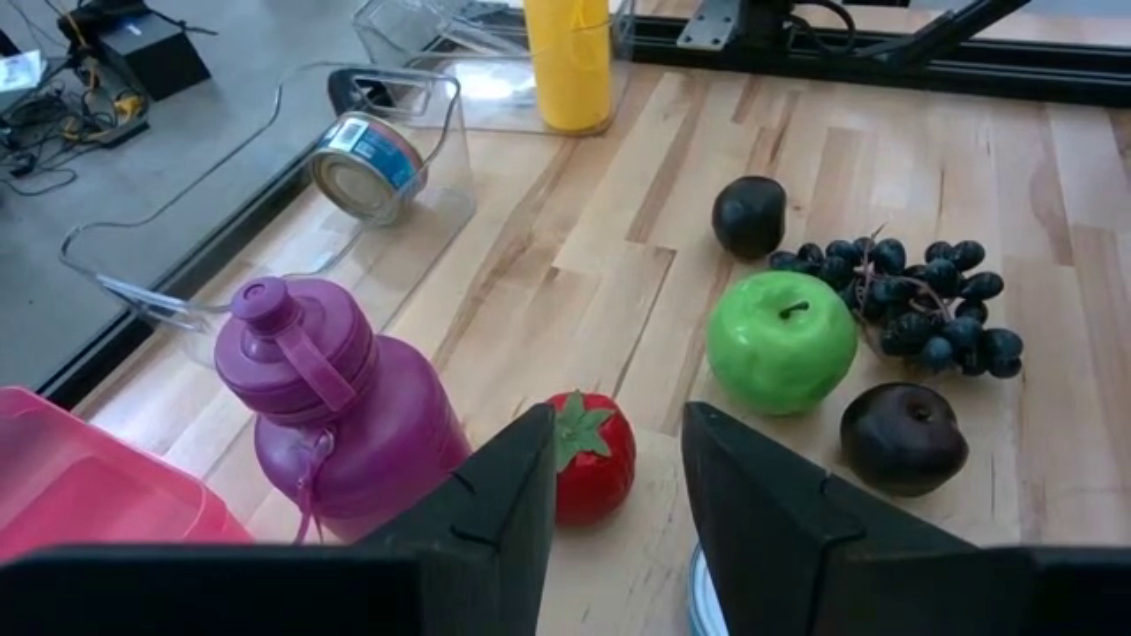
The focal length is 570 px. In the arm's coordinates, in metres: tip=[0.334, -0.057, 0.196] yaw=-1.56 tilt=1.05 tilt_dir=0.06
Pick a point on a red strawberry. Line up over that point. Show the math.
Red strawberry: at (589, 454)
Where the gripper would land: below the picture
Gap right in the picture ≈ -0.015 m
Gap up in the picture ≈ 0.071 m
Picture right, in the arm's axes = (cos(yaw), sin(yaw)) = (cos(-1.56), sin(-1.56)) = (0.011, -1.000)
Picture up, in the arm's axes = (-sin(yaw), cos(yaw)) = (1.000, 0.011)
Move = gap right × picture right + gap up × picture up = -0.015 × (0.011, -1.000) + 0.071 × (1.000, 0.011) = (0.071, 0.016) m
New position = tip + move = (0.334, -0.057) + (0.071, 0.016) = (0.405, -0.041) m
Length of the move = √(0.071² + 0.016²) = 0.073 m
Lined up to begin with (within 0.02 m)? 0.073 ≥ 0.02, so no
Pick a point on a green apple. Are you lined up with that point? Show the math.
Green apple: at (783, 340)
Where the gripper would land: below the picture
Gap right in the picture ≈ 0.086 m
Gap up in the picture ≈ 0.127 m
Picture right, in the arm's axes = (cos(yaw), sin(yaw)) = (cos(-1.56), sin(-1.56)) = (0.011, -1.000)
Picture up, in the arm's axes = (-sin(yaw), cos(yaw)) = (1.000, 0.011)
Move = gap right × picture right + gap up × picture up = 0.086 × (0.011, -1.000) + 0.127 × (1.000, 0.011) = (0.128, -0.085) m
New position = tip + move = (0.334, -0.057) + (0.128, -0.085) = (0.462, -0.142) m
Length of the move = √(0.128² + (-0.085)²) = 0.154 m
Lined up (within 0.02 m)? 0.154 ≥ 0.02, so no
